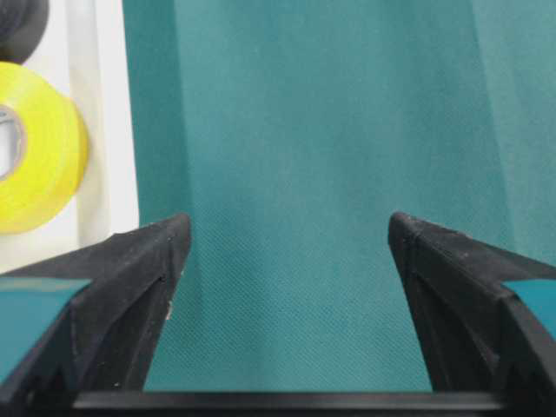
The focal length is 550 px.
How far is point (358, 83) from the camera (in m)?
0.251
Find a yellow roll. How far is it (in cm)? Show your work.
Pixel: (43, 148)
Opposite edges: (45, 80), (45, 223)
Size in pixels = 223 - 80 = 143 px
Physical size ≈ 6.4 cm
Distance from the camera = focal length * physical size / size in pixels = 550 * 6.4 / 143 = 24.6 cm
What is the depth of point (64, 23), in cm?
26.9
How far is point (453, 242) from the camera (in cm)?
12.7
